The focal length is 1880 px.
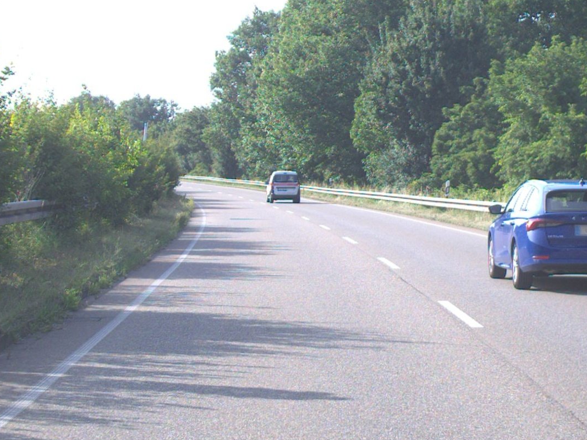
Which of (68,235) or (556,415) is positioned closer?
(556,415)

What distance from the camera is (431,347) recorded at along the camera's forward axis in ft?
53.7

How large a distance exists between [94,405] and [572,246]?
11.7 m

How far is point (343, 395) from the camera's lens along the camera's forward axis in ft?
42.6

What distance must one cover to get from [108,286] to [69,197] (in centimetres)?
677

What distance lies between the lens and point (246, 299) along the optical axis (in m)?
22.6

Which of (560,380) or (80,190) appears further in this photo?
(80,190)

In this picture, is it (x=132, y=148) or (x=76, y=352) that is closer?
(x=76, y=352)

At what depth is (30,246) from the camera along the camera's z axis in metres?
24.7

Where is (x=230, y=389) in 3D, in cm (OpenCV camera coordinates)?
(-45, 119, 1334)

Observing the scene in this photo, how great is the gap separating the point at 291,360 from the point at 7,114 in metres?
7.19

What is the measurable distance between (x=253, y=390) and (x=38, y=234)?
557 inches

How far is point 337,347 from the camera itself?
1644cm

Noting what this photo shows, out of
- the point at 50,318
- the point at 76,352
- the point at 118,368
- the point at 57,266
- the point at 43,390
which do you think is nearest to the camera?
the point at 43,390

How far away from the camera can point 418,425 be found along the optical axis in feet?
37.5

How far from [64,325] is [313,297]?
17.1ft

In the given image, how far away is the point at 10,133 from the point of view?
2046cm

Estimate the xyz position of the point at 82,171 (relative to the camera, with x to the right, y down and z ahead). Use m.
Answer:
(-3.40, -0.77, 30.37)

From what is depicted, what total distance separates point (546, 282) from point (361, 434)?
12843mm

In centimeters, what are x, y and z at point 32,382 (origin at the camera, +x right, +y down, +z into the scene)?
(-189, 117, 1371)

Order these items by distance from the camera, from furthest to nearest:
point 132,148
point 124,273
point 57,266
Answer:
point 132,148, point 124,273, point 57,266

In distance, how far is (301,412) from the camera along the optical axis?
12.0m

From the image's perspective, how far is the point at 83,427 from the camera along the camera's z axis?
11287mm
